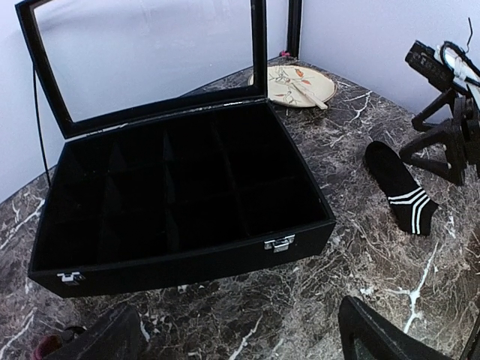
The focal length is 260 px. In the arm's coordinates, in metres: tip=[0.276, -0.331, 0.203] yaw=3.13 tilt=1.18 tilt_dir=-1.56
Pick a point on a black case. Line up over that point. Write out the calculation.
Black case: pixel (214, 214)
Where the gripper would land: (245, 355)
Error right in the image ≈ -0.035 m
Error up in the image ≈ 0.165 m
Image right, in the arm's axes = (cos(yaw), sin(yaw)) = (cos(3.13), sin(3.13)) = (-1.000, 0.012)
Image up, in the arm's axes = (-sin(yaw), cos(yaw)) = (-0.012, -1.000)
Move = error right × image right + error up × image up = -0.035 × (-1.000, 0.012) + 0.165 × (-0.012, -1.000) = (0.033, -0.165) m
New position = tip + move = (0.276, -0.331) + (0.033, -0.165) = (0.309, -0.496) m
Distance to move = √(0.033² + (-0.165)²) = 0.168 m
Lined up before the move (within 0.02 m)? 0.168 ≥ 0.02, so no
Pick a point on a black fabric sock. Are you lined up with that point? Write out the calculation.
Black fabric sock: pixel (412, 206)
Where the gripper would land: (245, 355)
Error right in the image ≈ 0.267 m
Error up in the image ≈ 0.175 m
Image right, in the arm's axes = (cos(yaw), sin(yaw)) = (cos(3.13), sin(3.13)) = (-1.000, 0.012)
Image up, in the arm's axes = (-sin(yaw), cos(yaw)) = (-0.012, -1.000)
Move = error right × image right + error up × image up = 0.267 × (-1.000, 0.012) + 0.175 × (-0.012, -1.000) = (-0.269, -0.172) m
New position = tip + move = (0.276, -0.331) + (-0.269, -0.172) = (0.007, -0.503) m
Distance to move = √((-0.269)² + (-0.172)²) = 0.319 m
Lined up (within 0.02 m)? 0.319 ≥ 0.02, so no
